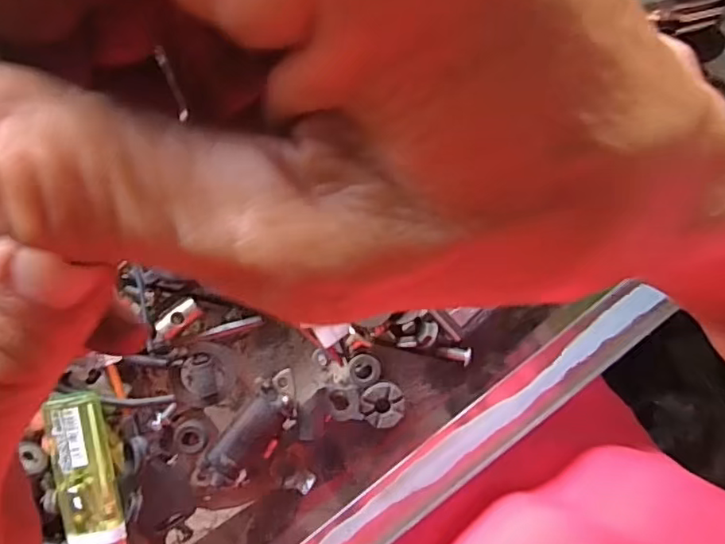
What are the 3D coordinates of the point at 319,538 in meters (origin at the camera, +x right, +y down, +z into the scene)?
(-0.022, 0.137, 0.302)

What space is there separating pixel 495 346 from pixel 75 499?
0.21 metres

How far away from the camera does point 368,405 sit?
28.5 cm

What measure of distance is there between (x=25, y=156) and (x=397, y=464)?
0.27 metres

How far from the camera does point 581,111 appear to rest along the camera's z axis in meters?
0.07

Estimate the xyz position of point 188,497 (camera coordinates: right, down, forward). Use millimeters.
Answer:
(-84, 109, 284)

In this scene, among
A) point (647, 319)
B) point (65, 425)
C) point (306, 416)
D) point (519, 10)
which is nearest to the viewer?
point (519, 10)

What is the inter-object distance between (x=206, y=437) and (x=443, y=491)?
0.13 meters

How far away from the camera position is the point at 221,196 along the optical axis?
0.07 meters

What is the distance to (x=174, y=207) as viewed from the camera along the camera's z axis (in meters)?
0.07

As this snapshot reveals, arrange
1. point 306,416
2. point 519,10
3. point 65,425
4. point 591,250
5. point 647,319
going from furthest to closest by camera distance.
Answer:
point 647,319, point 306,416, point 65,425, point 591,250, point 519,10

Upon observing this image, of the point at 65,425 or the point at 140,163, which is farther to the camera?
the point at 65,425

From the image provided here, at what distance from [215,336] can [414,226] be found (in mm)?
229

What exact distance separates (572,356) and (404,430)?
9.7cm

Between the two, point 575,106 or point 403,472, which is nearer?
point 575,106

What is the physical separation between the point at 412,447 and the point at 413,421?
0.047 ft

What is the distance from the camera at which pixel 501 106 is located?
0.208ft

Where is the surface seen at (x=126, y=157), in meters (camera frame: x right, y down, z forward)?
(-0.027, -0.013, 0.069)

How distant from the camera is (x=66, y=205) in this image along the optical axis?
0.07 meters

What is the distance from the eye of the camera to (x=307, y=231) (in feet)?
0.24

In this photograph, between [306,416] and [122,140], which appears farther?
[306,416]

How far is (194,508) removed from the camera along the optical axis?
285 mm

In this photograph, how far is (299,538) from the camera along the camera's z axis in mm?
301
